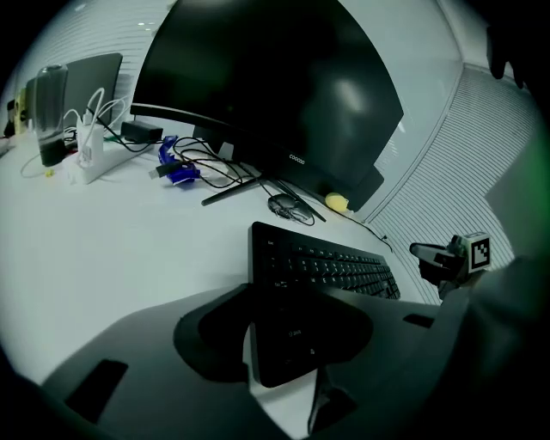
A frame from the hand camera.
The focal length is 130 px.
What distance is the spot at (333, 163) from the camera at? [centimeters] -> 30.7 centimeters
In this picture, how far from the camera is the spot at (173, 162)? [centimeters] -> 16.6 centimeters
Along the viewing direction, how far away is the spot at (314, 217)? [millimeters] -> 362 millimeters
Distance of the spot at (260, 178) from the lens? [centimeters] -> 32.8 centimeters
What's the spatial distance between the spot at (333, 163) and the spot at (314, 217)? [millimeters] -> 158 millimeters
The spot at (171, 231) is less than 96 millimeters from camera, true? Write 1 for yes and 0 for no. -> 0
